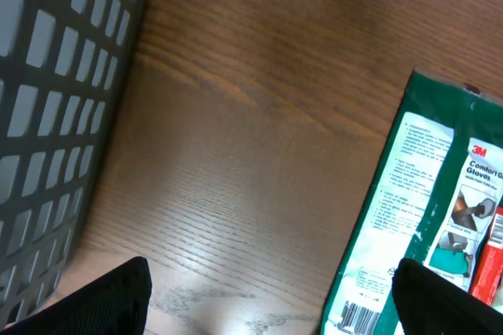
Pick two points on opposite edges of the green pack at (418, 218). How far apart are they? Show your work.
Physical span ≈ 12.1 cm
Opposite edges: (365, 199), (480, 242)
Apparent span = √((480 − 365)² + (242 − 199)²) = 123 px
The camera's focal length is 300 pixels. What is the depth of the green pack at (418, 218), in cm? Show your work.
Distance from the camera = focal length × physical span / apparent span = 300 × 12.1 / 123 = 29.5 cm
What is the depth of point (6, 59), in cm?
12.8
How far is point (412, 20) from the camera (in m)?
0.29
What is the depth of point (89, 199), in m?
0.29
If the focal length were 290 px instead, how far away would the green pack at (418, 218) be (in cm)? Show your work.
Distance from the camera = focal length × physical span / apparent span = 290 × 12.1 / 123 = 28.5 cm
